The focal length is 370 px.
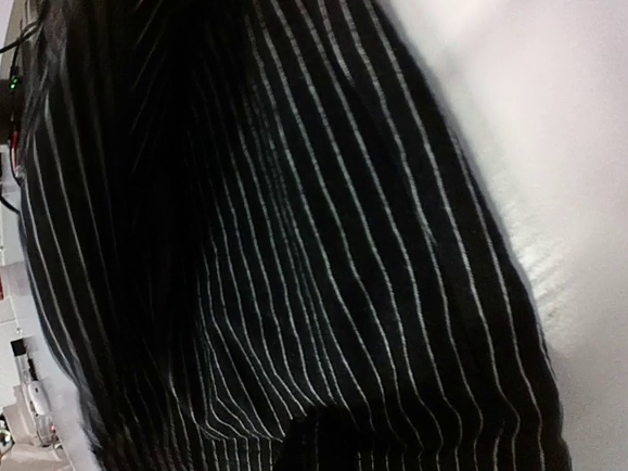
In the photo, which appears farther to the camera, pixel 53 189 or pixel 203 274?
pixel 203 274

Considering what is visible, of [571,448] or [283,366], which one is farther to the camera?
[283,366]

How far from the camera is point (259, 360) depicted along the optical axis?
3.66 inches

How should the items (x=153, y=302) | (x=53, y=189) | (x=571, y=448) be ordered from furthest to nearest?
1. (x=153, y=302)
2. (x=53, y=189)
3. (x=571, y=448)

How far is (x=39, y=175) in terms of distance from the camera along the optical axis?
0.243 ft

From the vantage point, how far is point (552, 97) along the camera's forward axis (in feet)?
0.167

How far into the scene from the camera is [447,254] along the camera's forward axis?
2.49 inches

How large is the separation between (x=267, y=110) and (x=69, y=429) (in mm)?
487

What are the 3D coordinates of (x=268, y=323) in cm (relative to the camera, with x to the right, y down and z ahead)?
(-1.1, 2.2, 9.0)

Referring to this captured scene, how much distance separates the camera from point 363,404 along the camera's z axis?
7.7cm

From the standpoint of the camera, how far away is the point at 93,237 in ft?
0.266

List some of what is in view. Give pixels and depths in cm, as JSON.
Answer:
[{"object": "underwear", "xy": [302, 221], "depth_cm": 7.9}]

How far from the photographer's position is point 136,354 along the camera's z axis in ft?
0.316

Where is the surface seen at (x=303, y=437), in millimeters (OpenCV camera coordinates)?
(-2, 46, 77)

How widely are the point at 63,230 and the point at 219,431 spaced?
3.04 inches

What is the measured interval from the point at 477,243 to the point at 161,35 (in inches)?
3.63

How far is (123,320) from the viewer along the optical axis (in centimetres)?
9.0

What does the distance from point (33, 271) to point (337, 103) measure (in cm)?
8.7
